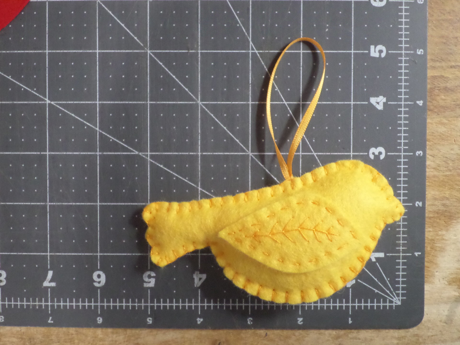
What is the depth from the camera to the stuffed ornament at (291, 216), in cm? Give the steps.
Edges: (325, 61), (150, 258)
True size across the view ≈ 12.6 cm
Size in pixels = √((325 − 150)² + (258 − 61)²) = 264 px
Focal length ≈ 570 px
Depth = focal length × true size ÷ size in pixels = 570 × 12.6 ÷ 264 = 27.2 cm
